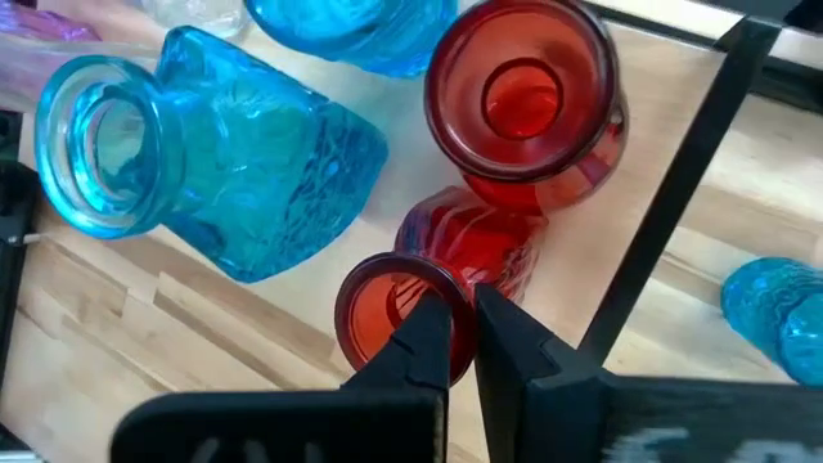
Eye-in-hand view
[request] Determine the physical width of the blue vase @ (201, 148). Answer in cm. Round it. Say it as you would aloud.
[reply] six centimetres
[request] The blue vase @ (201, 148) is how far from the camera (cm)? Round it. Say it as you would aloud.
[reply] eleven centimetres
[request] I need the length of the blue vase @ (201, 148). Answer in cm. Round it. Say it as you would aloud.
[reply] eleven centimetres
